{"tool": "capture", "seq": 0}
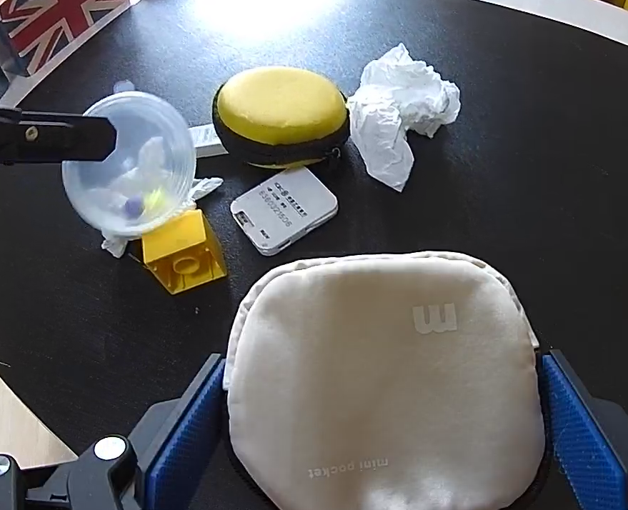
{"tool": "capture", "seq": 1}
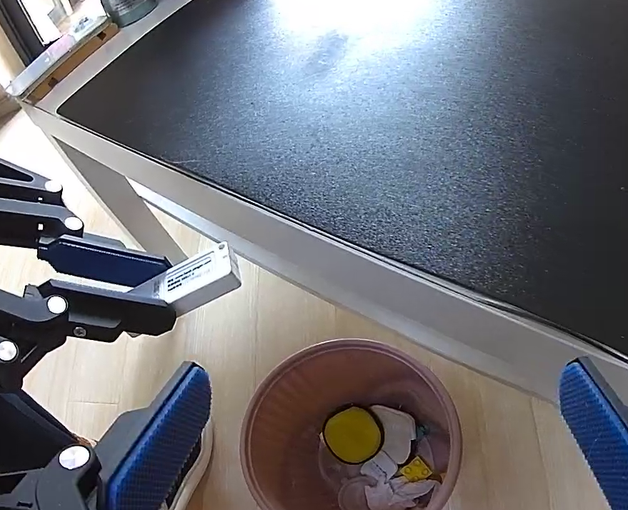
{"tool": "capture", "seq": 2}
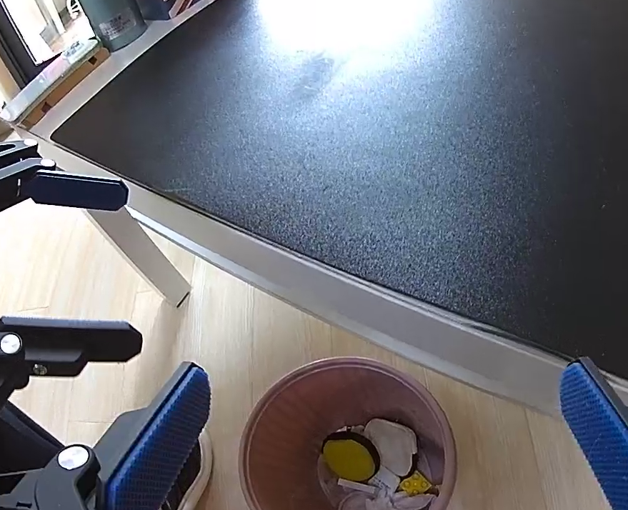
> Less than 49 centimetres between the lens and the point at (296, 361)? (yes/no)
No.
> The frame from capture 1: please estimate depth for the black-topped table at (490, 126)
21.9 centimetres or so.
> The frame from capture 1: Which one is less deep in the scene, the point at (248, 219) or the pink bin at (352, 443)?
Should be the point at (248, 219).
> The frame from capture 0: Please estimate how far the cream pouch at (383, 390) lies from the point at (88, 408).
It's about 15.9 centimetres.
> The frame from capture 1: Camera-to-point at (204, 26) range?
Around 37.7 centimetres.
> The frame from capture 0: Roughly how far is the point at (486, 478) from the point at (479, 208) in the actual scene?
roughly 15.2 centimetres
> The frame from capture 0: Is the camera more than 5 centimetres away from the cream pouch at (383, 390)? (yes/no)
Yes.
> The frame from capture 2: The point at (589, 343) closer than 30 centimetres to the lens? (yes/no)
Yes.
